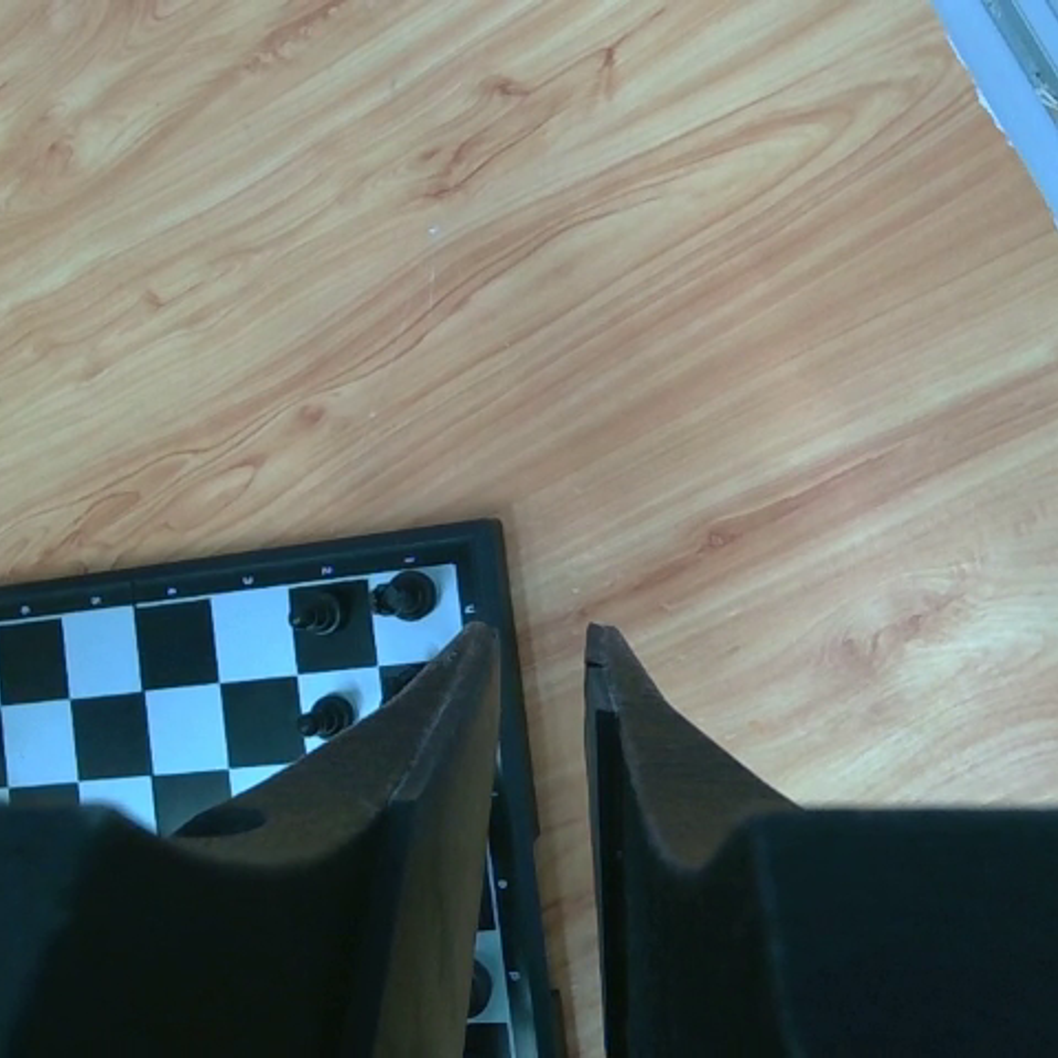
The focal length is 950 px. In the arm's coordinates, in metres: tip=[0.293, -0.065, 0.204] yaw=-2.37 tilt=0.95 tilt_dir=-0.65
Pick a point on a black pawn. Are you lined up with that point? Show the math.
Black pawn: at (408, 596)
Where the gripper would land, going straight down: (668, 613)
Gap right in the picture ≈ -0.086 m
Gap up in the picture ≈ 0.006 m
Picture right, in the arm's axes = (cos(yaw), sin(yaw)) = (cos(-2.37), sin(-2.37)) = (-0.717, -0.697)
Picture up, in the arm's axes = (-sin(yaw), cos(yaw)) = (0.697, -0.717)
Move = gap right × picture right + gap up × picture up = -0.086 × (-0.717, -0.697) + 0.006 × (0.697, -0.717) = (0.066, 0.056) m
Goal = tip + move = (0.293, -0.065) + (0.066, 0.056) = (0.359, -0.009) m
Distance to move = √(0.066² + 0.056²) = 0.087 m
Lined up (within 0.02 m)? 0.087 ≥ 0.02, so no
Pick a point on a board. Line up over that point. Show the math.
Board: at (148, 671)
Where the gripper would land, going straight down: (668, 613)
Gap right in the picture ≈ -0.193 m
Gap up in the picture ≈ -0.022 m
Picture right, in the arm's axes = (cos(yaw), sin(yaw)) = (cos(-2.37), sin(-2.37)) = (-0.717, -0.697)
Picture up, in the arm's axes = (-sin(yaw), cos(yaw)) = (0.697, -0.717)
Move = gap right × picture right + gap up × picture up = -0.193 × (-0.717, -0.697) + (-0.022) × (0.697, -0.717) = (0.123, 0.150) m
Goal = tip + move = (0.293, -0.065) + (0.123, 0.150) = (0.416, 0.085) m
Distance to move = √(0.123² + 0.150²) = 0.194 m
Lined up before moving (within 0.02 m)? 0.194 ≥ 0.02, so no
